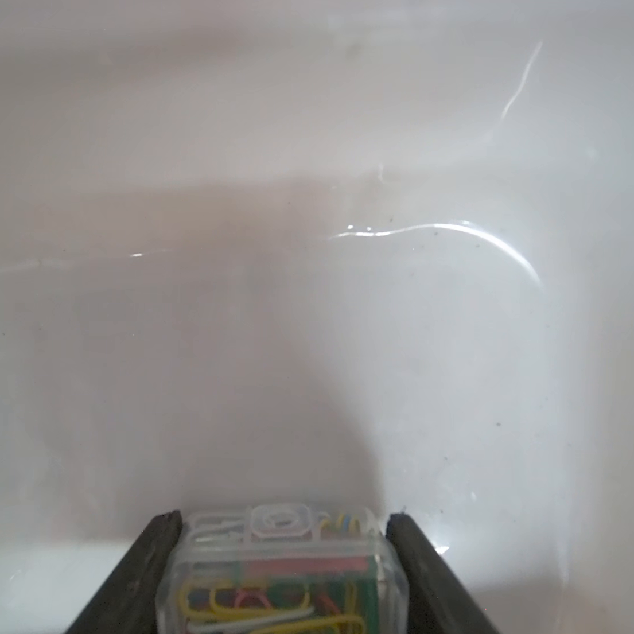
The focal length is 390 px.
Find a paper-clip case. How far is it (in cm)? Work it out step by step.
Location: (282, 591)
Opposite edges: (158, 591), (407, 591)
Apparent size = 407 - 158 = 249 px
True size ~ 4.7 cm
Distance = focal length * true size / apparent size = 390 * 4.7 / 249 = 7.4 cm
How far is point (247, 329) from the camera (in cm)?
9.5
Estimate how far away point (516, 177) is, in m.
0.090
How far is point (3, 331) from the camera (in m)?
0.094
